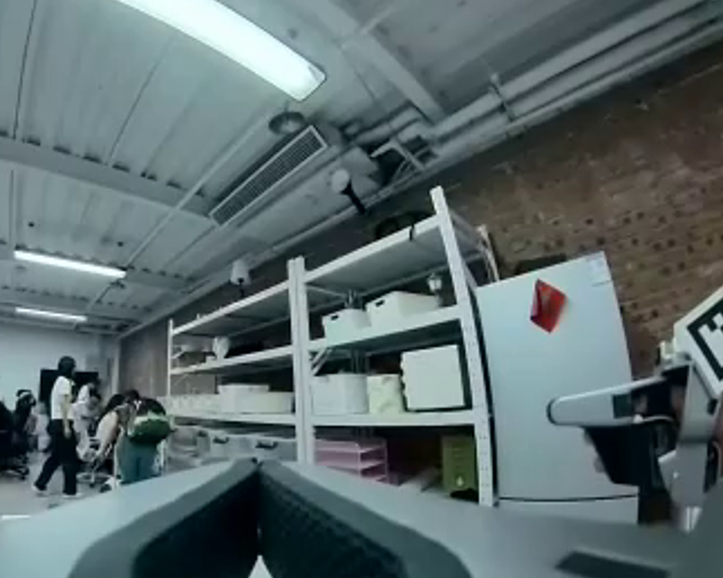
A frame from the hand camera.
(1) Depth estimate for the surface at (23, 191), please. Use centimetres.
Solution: 196.4 centimetres
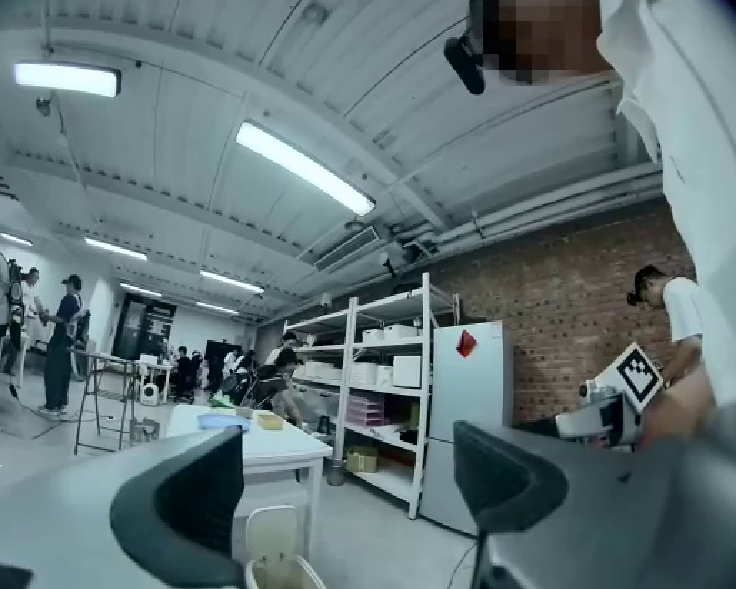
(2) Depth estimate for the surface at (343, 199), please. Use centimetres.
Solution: 181.7 centimetres
